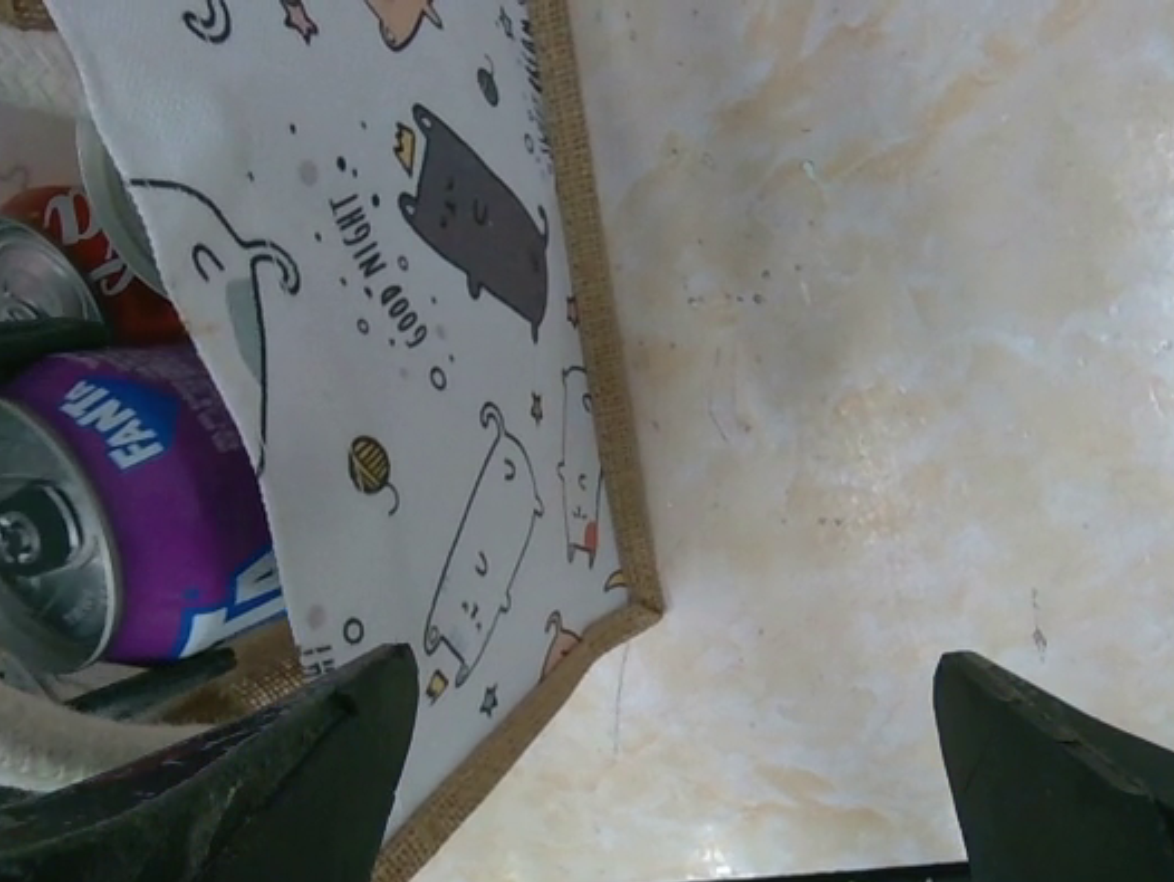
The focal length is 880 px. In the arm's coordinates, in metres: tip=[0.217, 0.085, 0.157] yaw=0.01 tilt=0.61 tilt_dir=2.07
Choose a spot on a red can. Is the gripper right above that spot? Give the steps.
Red can: at (141, 318)
Going straight down, the gripper lands at: (823, 459)
Gap right in the image ≈ -0.140 m
Gap up in the image ≈ 0.049 m
Image right, in the arm's axes = (cos(yaw), sin(yaw)) = (cos(0.01), sin(0.01)) = (1.000, 0.010)
Image up, in the arm's axes = (-sin(yaw), cos(yaw)) = (-0.010, 1.000)
Move = gap right × image right + gap up × image up = -0.140 × (1.000, 0.010) + 0.049 × (-0.010, 1.000) = (-0.140, 0.048) m
Goal = tip + move = (0.217, 0.085) + (-0.140, 0.048) = (0.077, 0.133) m
Length of the move = √((-0.140)² + 0.048²) = 0.148 m
Lined up (within 0.02 m)? 0.148 ≥ 0.02, so no
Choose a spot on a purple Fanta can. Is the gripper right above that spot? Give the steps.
Purple Fanta can: at (126, 541)
Going straight down, the gripper lands at: (823, 459)
Gap right in the image ≈ -0.100 m
Gap up in the image ≈ 0.015 m (measured parallel to the ground, though from here the point appears below the landing spot)
Image right, in the arm's axes = (cos(yaw), sin(yaw)) = (cos(0.01), sin(0.01)) = (1.000, 0.010)
Image up, in the arm's axes = (-sin(yaw), cos(yaw)) = (-0.010, 1.000)
Move = gap right × image right + gap up × image up = -0.100 × (1.000, 0.010) + 0.015 × (-0.010, 1.000) = (-0.100, 0.014) m
Goal = tip + move = (0.217, 0.085) + (-0.100, 0.014) = (0.117, 0.099) m
Length of the move = √((-0.100)² + 0.014²) = 0.101 m
Lined up (within 0.02 m)? 0.101 ≥ 0.02, so no
